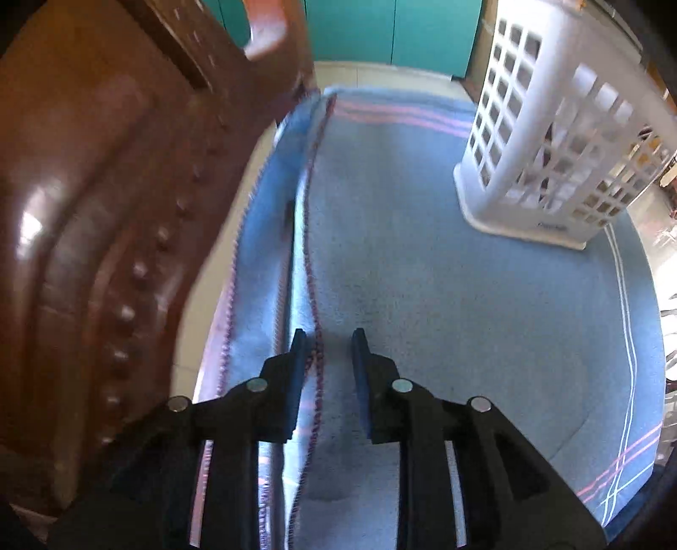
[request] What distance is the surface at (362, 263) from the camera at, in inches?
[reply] Approx. 6.1 in
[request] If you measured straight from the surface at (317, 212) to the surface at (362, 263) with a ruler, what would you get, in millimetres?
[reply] Approx. 43 mm
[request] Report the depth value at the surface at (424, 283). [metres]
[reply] Approx. 0.152 m
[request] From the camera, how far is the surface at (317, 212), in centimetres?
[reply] Approx. 16.1 cm
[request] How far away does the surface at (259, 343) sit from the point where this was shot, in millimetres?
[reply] Approx. 137 mm
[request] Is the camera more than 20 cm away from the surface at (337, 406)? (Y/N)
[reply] N
